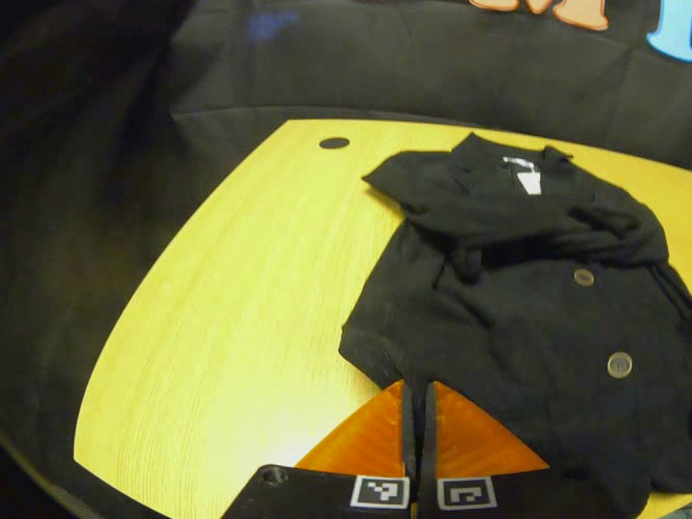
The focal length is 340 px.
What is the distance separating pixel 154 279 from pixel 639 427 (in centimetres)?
45.6

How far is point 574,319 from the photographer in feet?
0.73

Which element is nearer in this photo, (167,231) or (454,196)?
(454,196)

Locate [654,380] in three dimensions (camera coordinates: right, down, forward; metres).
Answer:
(0.233, 0.117, 0.157)

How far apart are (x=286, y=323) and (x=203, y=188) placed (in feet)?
2.73

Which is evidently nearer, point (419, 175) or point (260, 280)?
point (260, 280)

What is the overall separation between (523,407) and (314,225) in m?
0.28

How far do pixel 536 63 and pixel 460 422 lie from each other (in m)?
0.80

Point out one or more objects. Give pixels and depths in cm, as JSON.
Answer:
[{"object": "black buttoned fabric garment", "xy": [549, 308], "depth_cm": 23.6}]

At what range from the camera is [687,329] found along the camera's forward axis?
17.6cm

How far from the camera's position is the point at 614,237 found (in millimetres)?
254

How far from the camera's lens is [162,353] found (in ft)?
0.80

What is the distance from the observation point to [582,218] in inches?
10.95

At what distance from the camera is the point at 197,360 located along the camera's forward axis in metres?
0.24

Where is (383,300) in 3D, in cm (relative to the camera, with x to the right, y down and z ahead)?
(2.8, 3.6, 25.4)

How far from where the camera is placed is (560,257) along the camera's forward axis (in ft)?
0.89

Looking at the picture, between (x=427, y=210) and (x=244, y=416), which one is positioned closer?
(x=244, y=416)

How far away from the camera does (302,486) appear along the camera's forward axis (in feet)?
0.23
